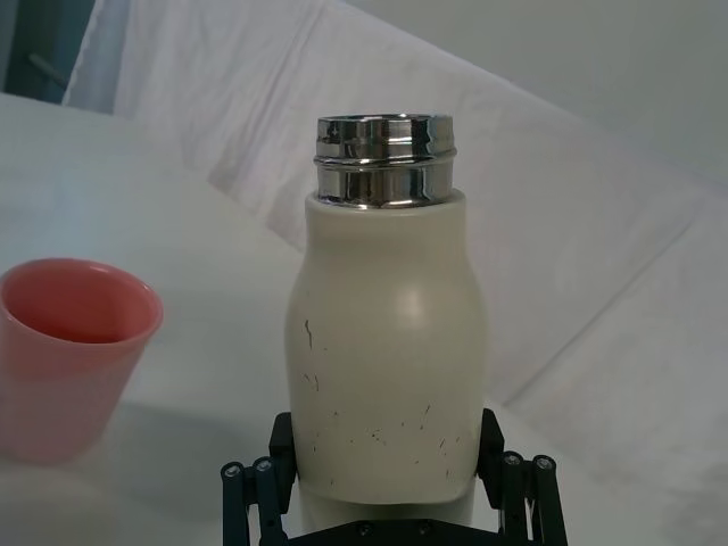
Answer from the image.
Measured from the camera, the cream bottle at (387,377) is 12.2 cm away.
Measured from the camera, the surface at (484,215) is 53.6 cm away.
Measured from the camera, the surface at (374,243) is 11.6 cm away.
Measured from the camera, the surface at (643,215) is 46.3 cm away.
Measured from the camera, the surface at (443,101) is 55.3 cm away.
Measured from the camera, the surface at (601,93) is 68.1 cm away.
